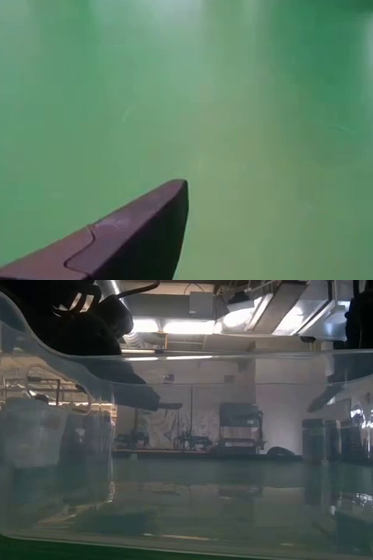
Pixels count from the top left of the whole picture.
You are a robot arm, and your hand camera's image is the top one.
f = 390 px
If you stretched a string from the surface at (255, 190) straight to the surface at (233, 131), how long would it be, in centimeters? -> about 4.4 cm
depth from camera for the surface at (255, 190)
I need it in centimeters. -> about 20.4 cm
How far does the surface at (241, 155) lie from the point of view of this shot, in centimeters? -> about 22.0 cm
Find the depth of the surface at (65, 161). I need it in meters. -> about 0.240 m
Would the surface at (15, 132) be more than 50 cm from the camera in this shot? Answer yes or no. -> no
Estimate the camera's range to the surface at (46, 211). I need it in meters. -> about 0.220 m
